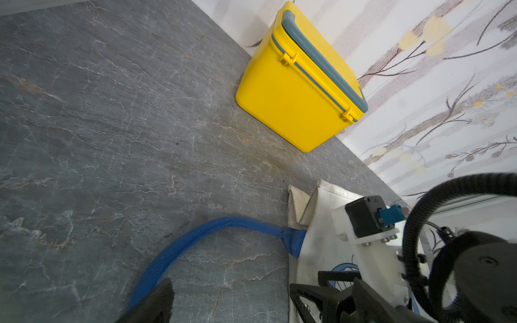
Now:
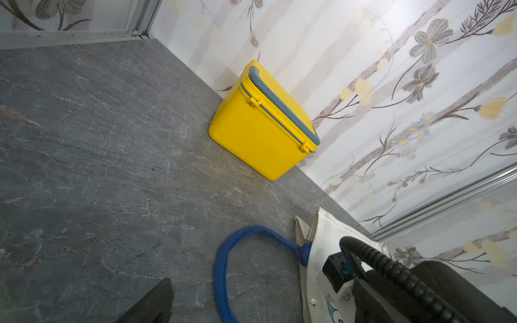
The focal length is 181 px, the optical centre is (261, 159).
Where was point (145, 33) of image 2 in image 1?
out of view
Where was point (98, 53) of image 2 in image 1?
[114, 9]
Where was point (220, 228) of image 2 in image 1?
[249, 206]
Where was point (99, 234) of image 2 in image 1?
[127, 215]
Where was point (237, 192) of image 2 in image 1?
[267, 166]
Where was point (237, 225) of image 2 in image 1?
[266, 202]
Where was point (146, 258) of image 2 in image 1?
[173, 238]
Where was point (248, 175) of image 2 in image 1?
[279, 146]
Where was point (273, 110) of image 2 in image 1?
[311, 69]
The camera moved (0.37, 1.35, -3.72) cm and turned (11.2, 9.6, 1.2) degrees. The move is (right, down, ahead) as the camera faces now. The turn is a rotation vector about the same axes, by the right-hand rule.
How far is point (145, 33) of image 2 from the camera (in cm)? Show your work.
Same point in image 1: out of view, so can't triangulate
Depth ≈ 46.6 cm
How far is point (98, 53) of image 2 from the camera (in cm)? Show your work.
Same point in image 1: (114, 9)
Lens distortion: small, but non-square pixels can throw off triangulation
Depth ≈ 30.4 cm
